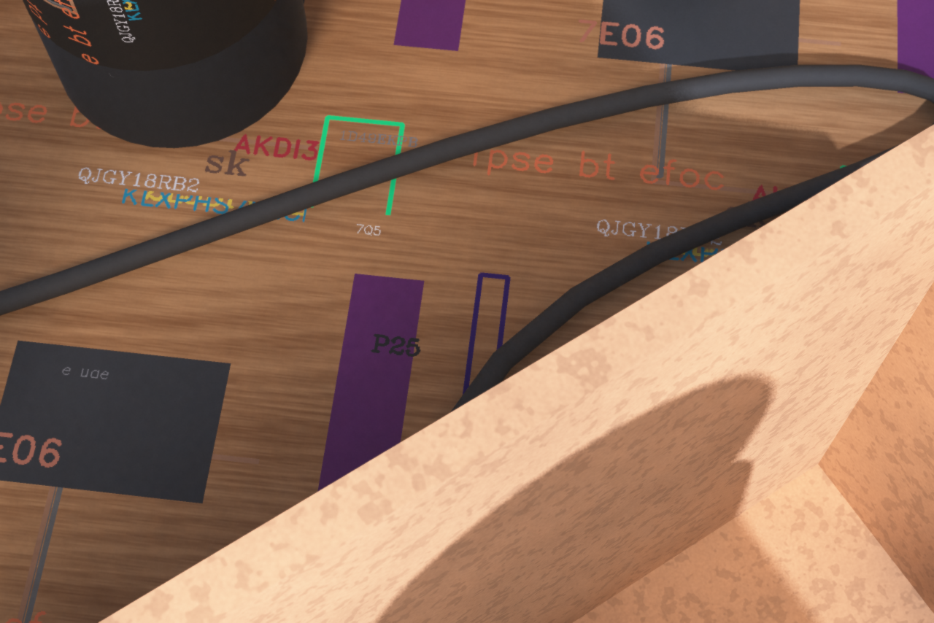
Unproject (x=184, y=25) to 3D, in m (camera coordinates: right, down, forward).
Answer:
(-0.073, -0.074, 0.379)

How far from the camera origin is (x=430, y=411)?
0.394 metres

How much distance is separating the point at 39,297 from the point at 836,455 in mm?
217

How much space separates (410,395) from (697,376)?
0.164 meters

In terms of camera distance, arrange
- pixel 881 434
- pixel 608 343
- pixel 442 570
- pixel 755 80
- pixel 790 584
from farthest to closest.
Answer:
pixel 755 80
pixel 790 584
pixel 881 434
pixel 442 570
pixel 608 343

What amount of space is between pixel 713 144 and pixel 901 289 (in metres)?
0.160

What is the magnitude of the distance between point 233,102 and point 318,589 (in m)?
0.229

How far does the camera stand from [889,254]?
24.8 centimetres

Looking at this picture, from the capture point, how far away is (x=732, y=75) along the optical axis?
430 millimetres

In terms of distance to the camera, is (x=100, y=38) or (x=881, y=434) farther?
(x=100, y=38)

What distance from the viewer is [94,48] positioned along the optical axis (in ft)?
1.269

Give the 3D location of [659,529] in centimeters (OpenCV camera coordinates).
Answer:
(4.3, 4.9, 33.2)

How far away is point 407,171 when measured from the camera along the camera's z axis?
0.421 m

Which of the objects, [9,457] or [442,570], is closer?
[442,570]

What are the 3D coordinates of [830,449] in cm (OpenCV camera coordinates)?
(9.2, 3.5, 37.2)

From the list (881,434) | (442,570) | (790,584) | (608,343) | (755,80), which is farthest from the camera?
(755,80)

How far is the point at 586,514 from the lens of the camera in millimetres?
278

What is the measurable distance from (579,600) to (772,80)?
0.562 ft

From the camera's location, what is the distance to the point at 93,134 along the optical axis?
17.00 inches

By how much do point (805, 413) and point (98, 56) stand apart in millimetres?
206

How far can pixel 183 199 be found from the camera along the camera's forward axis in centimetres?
42.2

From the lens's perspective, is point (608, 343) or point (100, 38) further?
point (100, 38)

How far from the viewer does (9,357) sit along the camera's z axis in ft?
1.320
